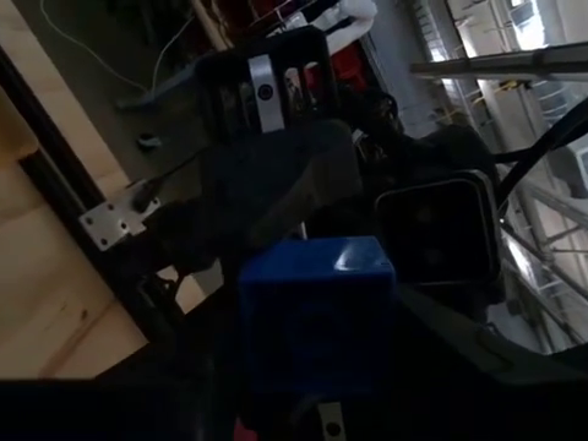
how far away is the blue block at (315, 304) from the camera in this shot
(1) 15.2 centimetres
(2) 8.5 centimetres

2

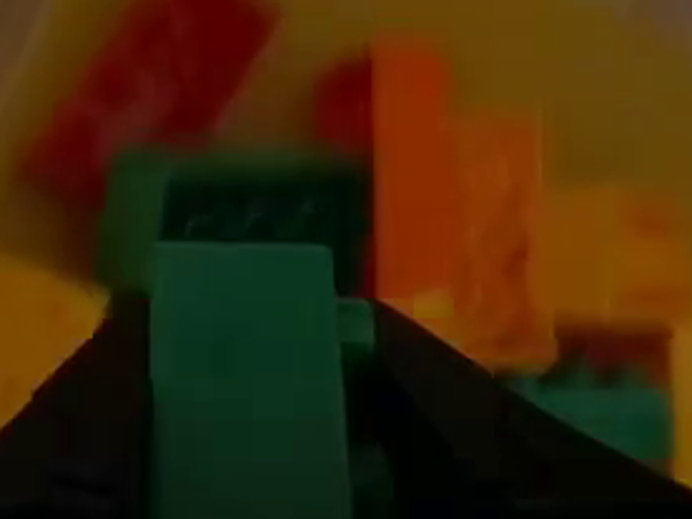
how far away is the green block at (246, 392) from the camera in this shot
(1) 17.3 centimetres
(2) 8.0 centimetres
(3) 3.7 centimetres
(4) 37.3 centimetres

2

